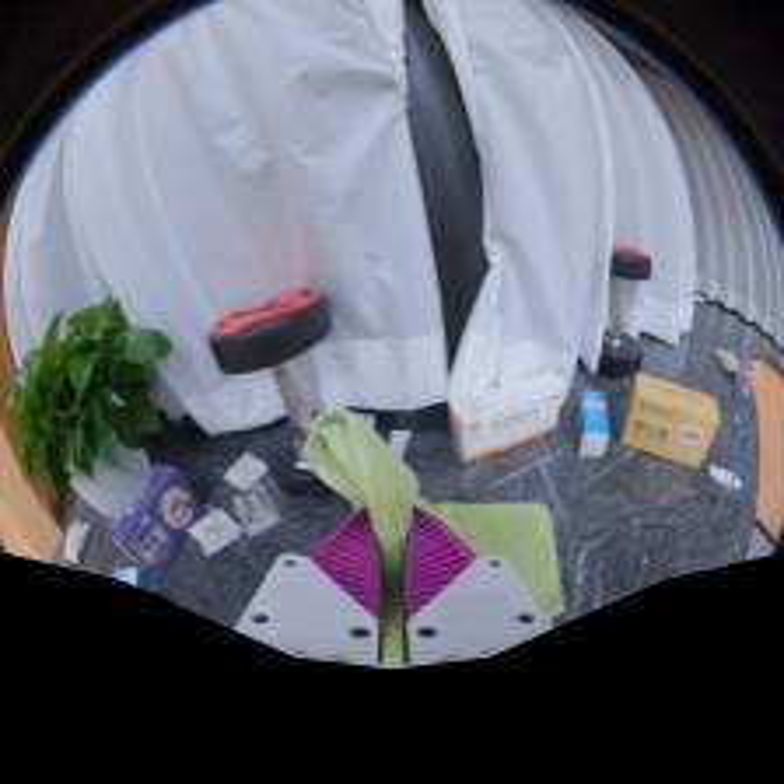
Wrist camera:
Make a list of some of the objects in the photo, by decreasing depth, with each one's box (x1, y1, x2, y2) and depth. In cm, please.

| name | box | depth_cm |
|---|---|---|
| small white packet | [388, 430, 413, 458] | 49.4 |
| small white packet | [224, 455, 270, 494] | 48.7 |
| blue white box | [578, 388, 609, 458] | 40.8 |
| white orange box | [452, 374, 567, 462] | 40.6 |
| small white packet | [231, 483, 280, 536] | 40.4 |
| small white packet | [189, 511, 242, 556] | 37.2 |
| purple box | [112, 466, 206, 581] | 31.8 |

